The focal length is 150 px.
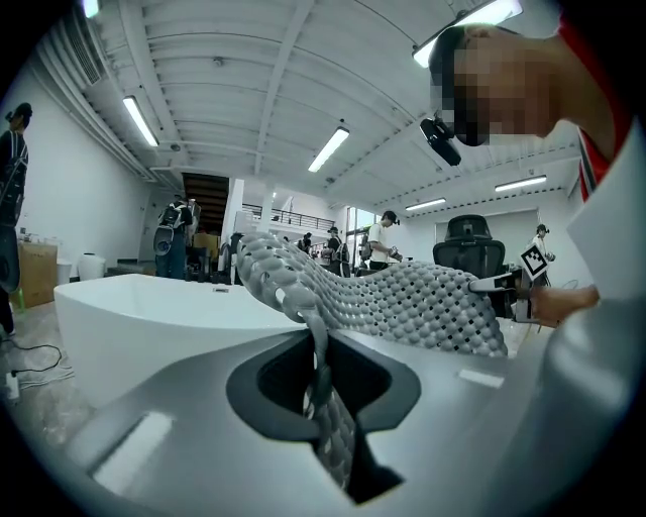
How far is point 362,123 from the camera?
8.581 ft

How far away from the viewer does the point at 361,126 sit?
2713mm
